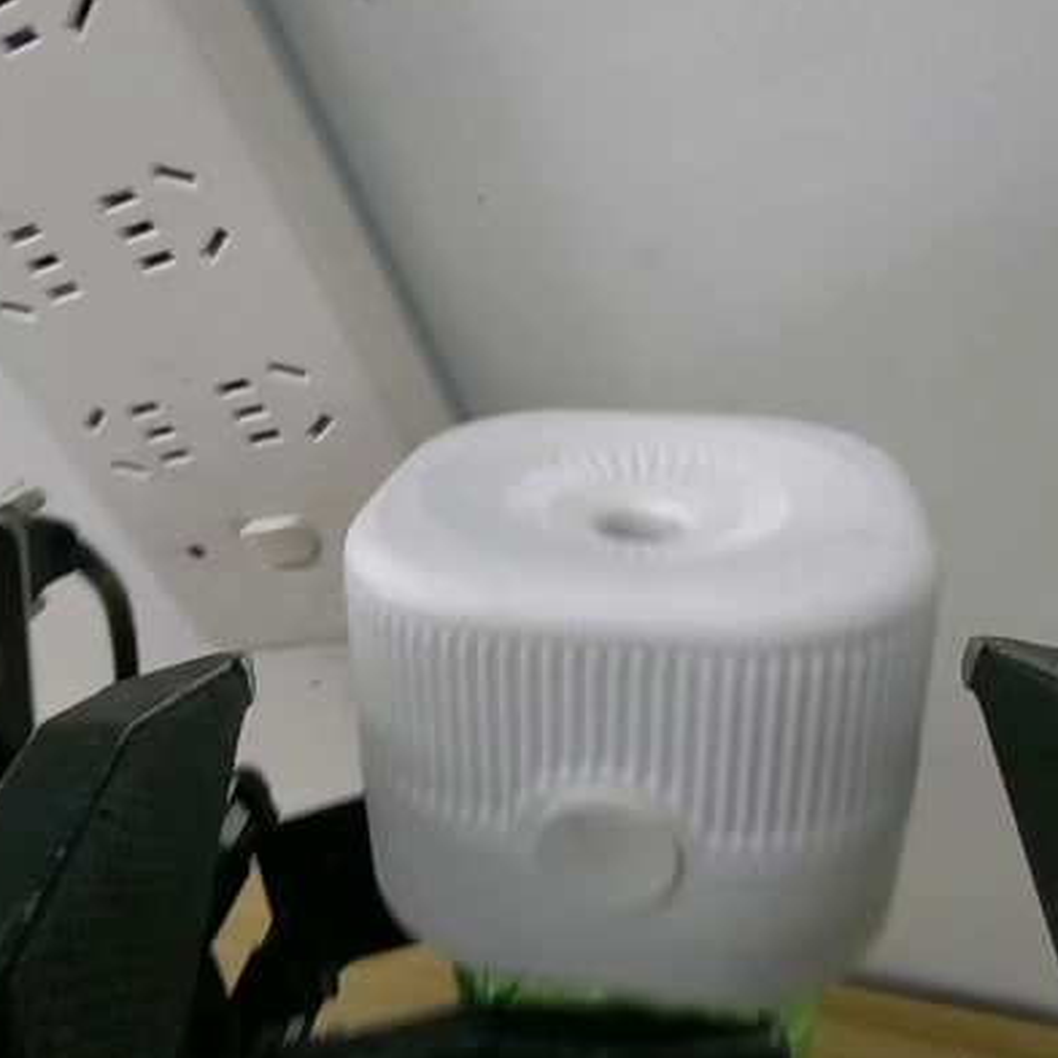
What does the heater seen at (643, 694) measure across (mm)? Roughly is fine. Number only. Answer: 53
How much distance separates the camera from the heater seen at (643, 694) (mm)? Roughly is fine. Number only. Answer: 88
